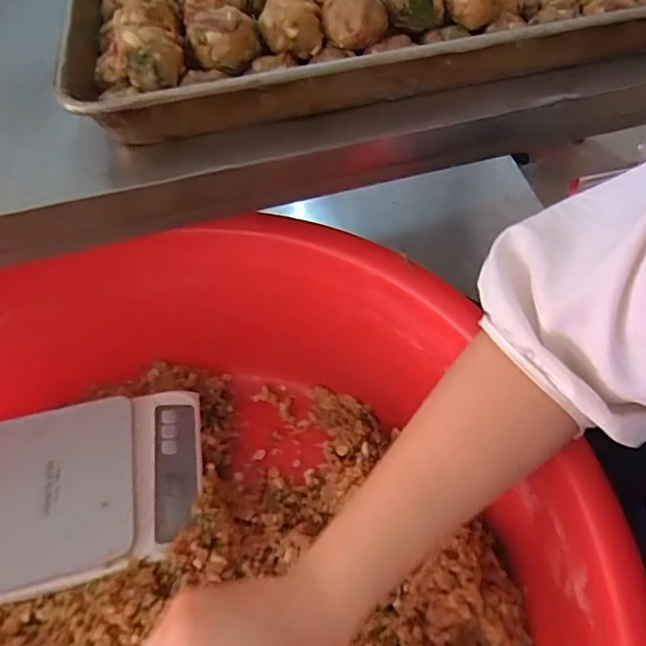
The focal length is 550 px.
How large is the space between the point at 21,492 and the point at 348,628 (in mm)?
327

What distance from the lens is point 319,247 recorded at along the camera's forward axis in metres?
0.483

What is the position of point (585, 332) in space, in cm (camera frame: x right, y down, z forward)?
(14.4, 0.6, 28.7)

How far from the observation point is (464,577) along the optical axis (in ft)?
1.310

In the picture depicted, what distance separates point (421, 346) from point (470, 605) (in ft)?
0.625

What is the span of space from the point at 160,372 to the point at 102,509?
0.140 metres

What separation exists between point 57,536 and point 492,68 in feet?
1.641

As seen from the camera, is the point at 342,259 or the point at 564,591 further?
the point at 342,259

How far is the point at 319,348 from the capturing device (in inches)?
22.37

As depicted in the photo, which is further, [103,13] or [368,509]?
[103,13]

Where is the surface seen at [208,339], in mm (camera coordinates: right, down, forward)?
(-115, 14, 595)

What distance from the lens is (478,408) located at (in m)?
0.349

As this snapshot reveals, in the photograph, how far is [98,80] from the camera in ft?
1.257

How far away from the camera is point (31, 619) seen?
1.620 ft

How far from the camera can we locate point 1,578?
489 mm

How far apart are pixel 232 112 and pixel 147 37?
6.6 cm

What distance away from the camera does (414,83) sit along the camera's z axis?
0.370 metres

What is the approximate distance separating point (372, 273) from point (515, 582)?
0.265 meters

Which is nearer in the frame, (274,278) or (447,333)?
(447,333)

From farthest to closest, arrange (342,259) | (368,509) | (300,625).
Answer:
(342,259) → (368,509) → (300,625)

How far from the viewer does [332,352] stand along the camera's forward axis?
56.5 centimetres

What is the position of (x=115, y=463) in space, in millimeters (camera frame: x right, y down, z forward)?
(-177, 119, 529)

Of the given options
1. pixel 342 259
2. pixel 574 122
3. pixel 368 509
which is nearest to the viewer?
pixel 368 509
